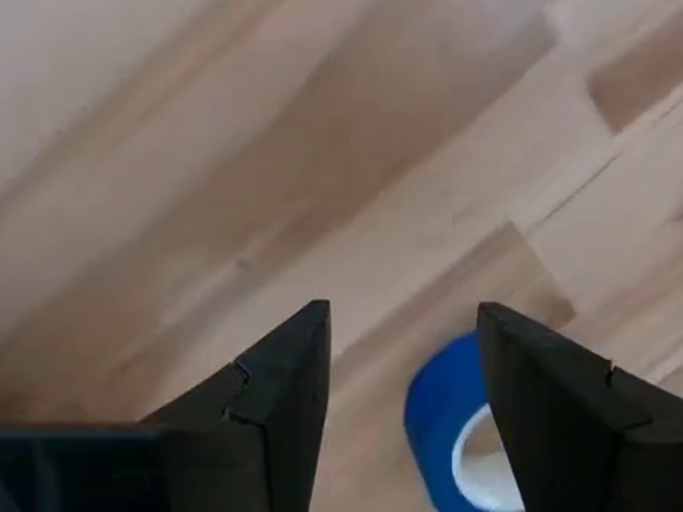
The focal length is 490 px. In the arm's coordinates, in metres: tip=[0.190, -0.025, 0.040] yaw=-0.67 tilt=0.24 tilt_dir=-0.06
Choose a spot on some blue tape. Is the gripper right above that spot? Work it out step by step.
Blue tape: pixel (447, 389)
Where the gripper would land: (360, 272)
Error right in the image ≈ 0.026 m
Error up in the image ≈ -0.037 m
Image right, in the arm's axes = (cos(yaw), sin(yaw)) = (cos(-0.67), sin(-0.67)) = (0.784, -0.621)
Image up, in the arm's axes = (-sin(yaw), cos(yaw)) = (0.621, 0.784)
Move = error right * image right + error up * image up = 0.026 * (0.784, -0.621) + (-0.037) * (0.621, 0.784) = (-0.003, -0.045) m
Goal = tip + move = (0.190, -0.025) + (-0.003, -0.045) = (0.187, -0.070) m
Length of the move = sqrt((-0.003)^2 + (-0.045)^2) = 0.045 m
Lined up (within 0.02 m)? 0.045 >= 0.02, so no
